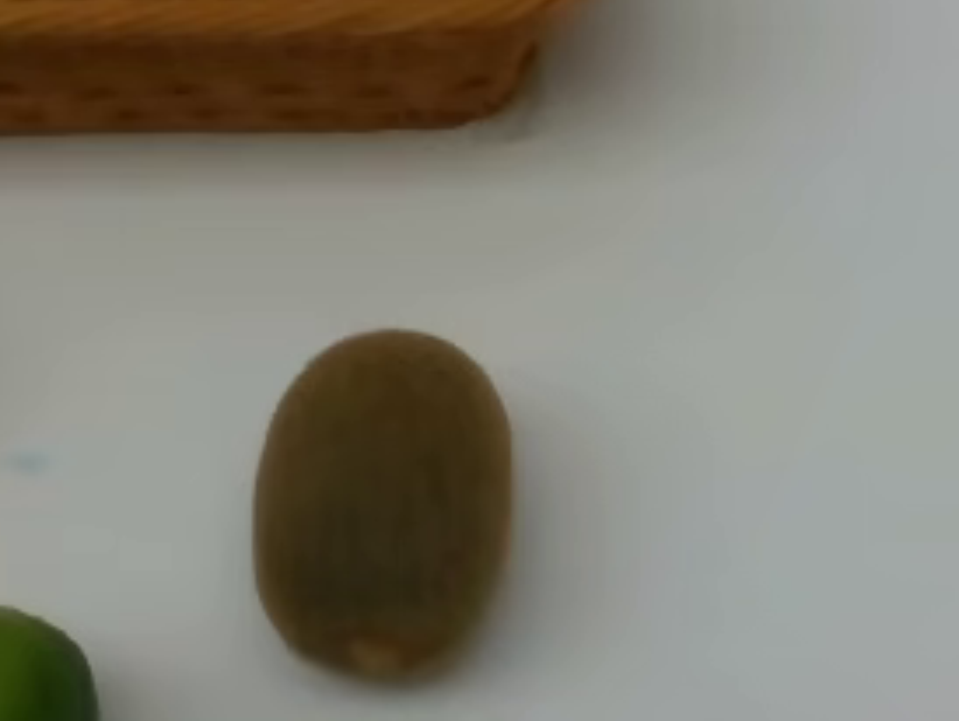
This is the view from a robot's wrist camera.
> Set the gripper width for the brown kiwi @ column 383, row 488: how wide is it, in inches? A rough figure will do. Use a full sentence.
The width across the brown kiwi @ column 383, row 488 works out to 2 inches.
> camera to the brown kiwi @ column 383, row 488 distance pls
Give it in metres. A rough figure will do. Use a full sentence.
In camera coordinates, the brown kiwi @ column 383, row 488 has a depth of 0.43 metres.
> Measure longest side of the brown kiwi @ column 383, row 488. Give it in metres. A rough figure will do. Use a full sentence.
Physically, the brown kiwi @ column 383, row 488 is about 0.07 metres in length.
